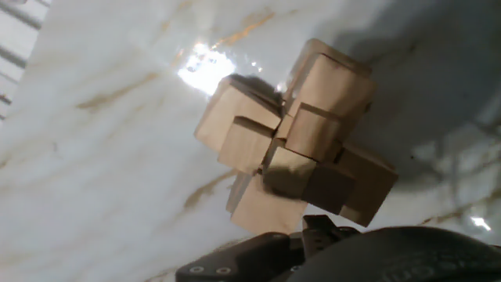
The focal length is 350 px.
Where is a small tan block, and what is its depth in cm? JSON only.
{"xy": [249, 136], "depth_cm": 24.8}
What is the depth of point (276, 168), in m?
0.247
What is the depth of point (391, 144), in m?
0.380
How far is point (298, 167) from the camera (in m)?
0.247
